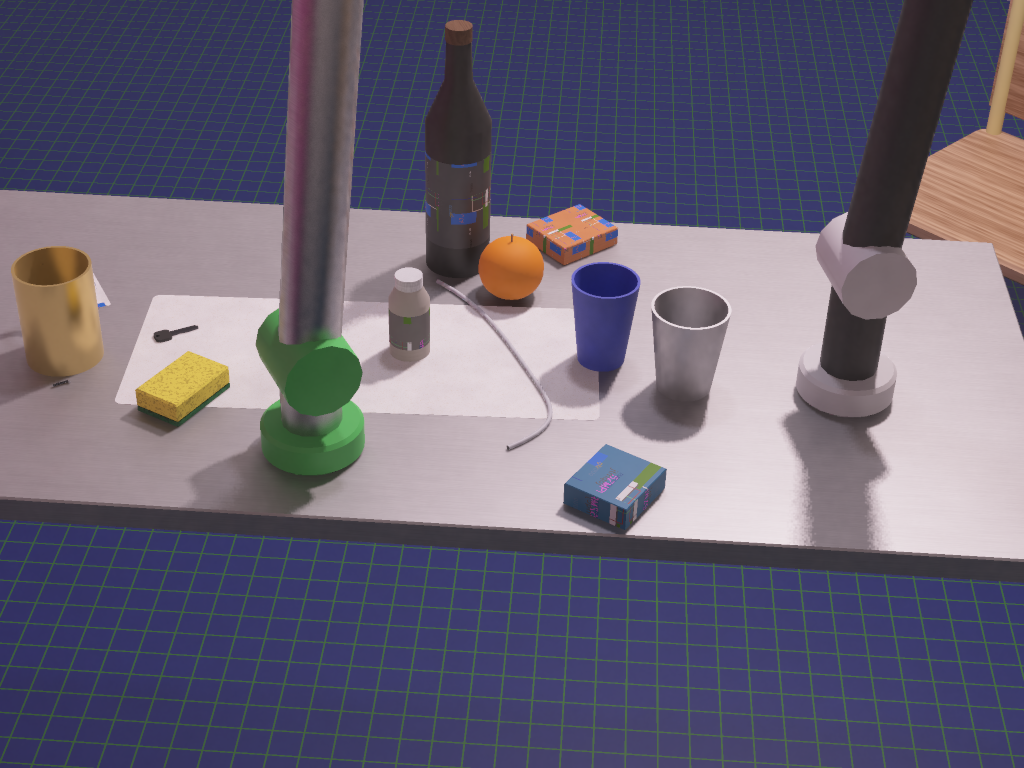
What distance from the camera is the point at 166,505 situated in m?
1.62

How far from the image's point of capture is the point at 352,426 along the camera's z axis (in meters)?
1.68

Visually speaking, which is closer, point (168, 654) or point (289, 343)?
point (289, 343)

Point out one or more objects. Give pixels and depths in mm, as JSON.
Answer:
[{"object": "key", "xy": [169, 334], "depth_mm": 1859}, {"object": "bottle", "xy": [409, 317], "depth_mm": 1799}]

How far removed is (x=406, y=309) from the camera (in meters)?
1.79

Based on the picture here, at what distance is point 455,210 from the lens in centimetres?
192.4

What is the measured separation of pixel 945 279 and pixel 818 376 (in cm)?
32.4

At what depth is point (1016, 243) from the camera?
9.271ft

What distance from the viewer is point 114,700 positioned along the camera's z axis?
255.1 cm

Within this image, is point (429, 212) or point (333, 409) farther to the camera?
point (429, 212)

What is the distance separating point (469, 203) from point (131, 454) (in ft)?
1.62

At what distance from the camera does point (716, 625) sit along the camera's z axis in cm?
271.6

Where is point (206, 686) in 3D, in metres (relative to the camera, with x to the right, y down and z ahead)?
(-0.470, 0.465, 2.580)

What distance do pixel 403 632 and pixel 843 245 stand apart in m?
1.24

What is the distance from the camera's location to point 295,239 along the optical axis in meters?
1.54

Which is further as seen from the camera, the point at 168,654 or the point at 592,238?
the point at 168,654

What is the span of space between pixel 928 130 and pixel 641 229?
536 mm

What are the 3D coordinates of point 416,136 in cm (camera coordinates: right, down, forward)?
(-23.3, -60.4, 409.3)
